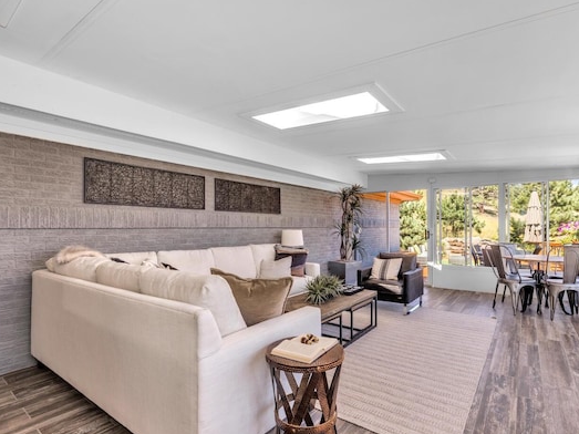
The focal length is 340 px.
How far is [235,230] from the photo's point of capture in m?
5.13

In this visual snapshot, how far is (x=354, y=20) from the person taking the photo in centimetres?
198

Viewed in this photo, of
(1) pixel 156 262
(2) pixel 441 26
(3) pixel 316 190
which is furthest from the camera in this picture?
(3) pixel 316 190

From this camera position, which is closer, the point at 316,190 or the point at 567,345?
the point at 567,345

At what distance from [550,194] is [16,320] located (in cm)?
811

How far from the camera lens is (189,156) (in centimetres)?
447

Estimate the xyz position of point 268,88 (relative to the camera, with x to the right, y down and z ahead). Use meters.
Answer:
(-0.18, -1.13, 3.00)

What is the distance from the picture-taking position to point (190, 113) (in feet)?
12.6

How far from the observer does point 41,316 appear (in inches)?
117

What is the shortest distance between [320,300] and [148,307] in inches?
83.9

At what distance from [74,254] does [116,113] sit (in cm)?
136

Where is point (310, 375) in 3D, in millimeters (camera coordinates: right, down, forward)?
(115, 841, 1759)

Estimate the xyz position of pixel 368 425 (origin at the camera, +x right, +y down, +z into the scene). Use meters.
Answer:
(0.53, 1.39, 2.18)

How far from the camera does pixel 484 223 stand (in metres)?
6.74

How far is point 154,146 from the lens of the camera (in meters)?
4.09

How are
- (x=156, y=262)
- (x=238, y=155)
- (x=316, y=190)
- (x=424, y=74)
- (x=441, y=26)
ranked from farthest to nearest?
(x=316, y=190) > (x=238, y=155) > (x=156, y=262) > (x=424, y=74) > (x=441, y=26)

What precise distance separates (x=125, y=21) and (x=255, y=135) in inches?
102

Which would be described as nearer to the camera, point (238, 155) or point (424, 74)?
point (424, 74)

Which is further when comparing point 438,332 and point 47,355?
point 438,332

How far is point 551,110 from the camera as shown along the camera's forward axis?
3193 mm

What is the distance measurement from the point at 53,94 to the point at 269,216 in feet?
11.0

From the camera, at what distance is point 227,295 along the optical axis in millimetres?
1948

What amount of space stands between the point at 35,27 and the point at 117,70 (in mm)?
602
